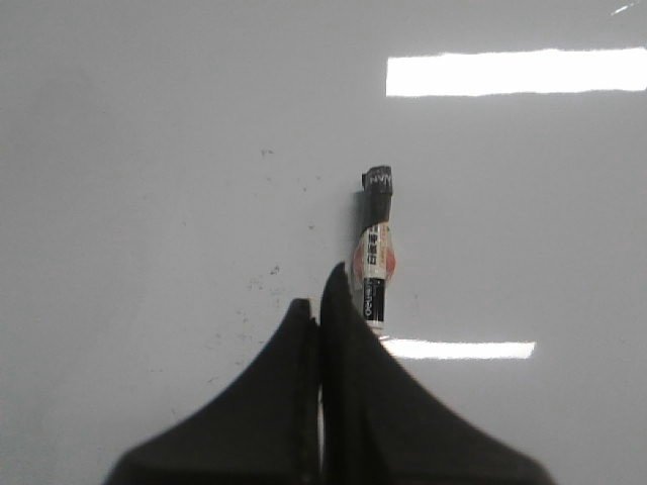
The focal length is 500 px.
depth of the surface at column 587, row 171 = 14.8 inches.
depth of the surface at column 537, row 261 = 14.1 inches.
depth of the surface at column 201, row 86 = 15.7 inches.
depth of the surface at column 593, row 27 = 16.2 inches.
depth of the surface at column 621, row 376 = 13.2 inches.
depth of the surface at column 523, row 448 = 12.7 inches.
